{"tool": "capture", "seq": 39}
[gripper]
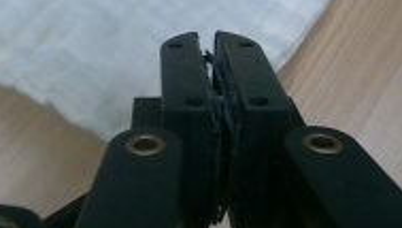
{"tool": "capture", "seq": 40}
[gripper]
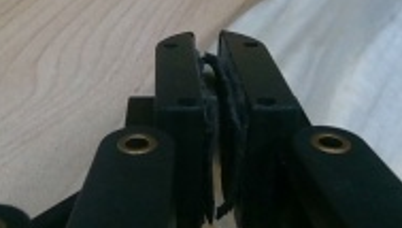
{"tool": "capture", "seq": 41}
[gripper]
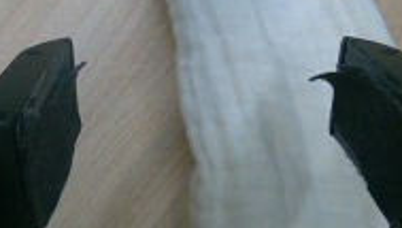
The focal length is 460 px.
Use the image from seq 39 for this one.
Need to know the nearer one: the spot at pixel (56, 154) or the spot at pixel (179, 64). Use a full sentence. Checking the spot at pixel (56, 154) against the spot at pixel (179, 64), the one with less depth is the spot at pixel (179, 64).
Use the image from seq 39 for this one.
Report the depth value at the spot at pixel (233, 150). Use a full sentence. The distance between the lens and the spot at pixel (233, 150) is 8.9 cm.
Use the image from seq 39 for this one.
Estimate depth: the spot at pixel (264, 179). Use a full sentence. Along the camera's viewing axis, the spot at pixel (264, 179) is 8.7 cm out.
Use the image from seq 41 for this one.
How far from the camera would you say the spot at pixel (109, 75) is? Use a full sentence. Relative to the camera, the spot at pixel (109, 75) sits at a depth of 14.2 cm.
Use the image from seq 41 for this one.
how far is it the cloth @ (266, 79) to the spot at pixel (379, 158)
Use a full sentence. Measured point to point, the cloth @ (266, 79) and the spot at pixel (379, 158) are 5.9 cm apart.
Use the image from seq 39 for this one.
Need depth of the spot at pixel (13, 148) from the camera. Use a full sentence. Seen from the camera, the spot at pixel (13, 148) lies at a depth of 15.0 cm.
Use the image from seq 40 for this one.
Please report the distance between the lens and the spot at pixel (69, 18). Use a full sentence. The camera sees the spot at pixel (69, 18) at a depth of 17.7 cm.
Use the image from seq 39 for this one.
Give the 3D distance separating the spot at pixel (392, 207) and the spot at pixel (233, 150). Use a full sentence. Measured in 3D, the distance from the spot at pixel (392, 207) to the spot at pixel (233, 150) is 3.2 cm.
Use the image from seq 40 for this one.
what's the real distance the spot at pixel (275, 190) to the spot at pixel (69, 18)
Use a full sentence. Measured in 3D, the distance from the spot at pixel (275, 190) to the spot at pixel (69, 18) is 12.3 cm.
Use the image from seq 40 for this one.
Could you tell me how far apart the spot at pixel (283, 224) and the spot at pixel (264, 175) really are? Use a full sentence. The straight-line distance between the spot at pixel (283, 224) and the spot at pixel (264, 175) is 0.9 cm.
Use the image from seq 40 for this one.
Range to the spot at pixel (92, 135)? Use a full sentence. In camera coordinates, the spot at pixel (92, 135) has a depth of 15.9 cm.
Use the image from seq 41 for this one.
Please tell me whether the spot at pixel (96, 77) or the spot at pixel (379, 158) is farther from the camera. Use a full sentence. Given the spot at pixel (96, 77) and the spot at pixel (379, 158), the farther one from the lens is the spot at pixel (96, 77).
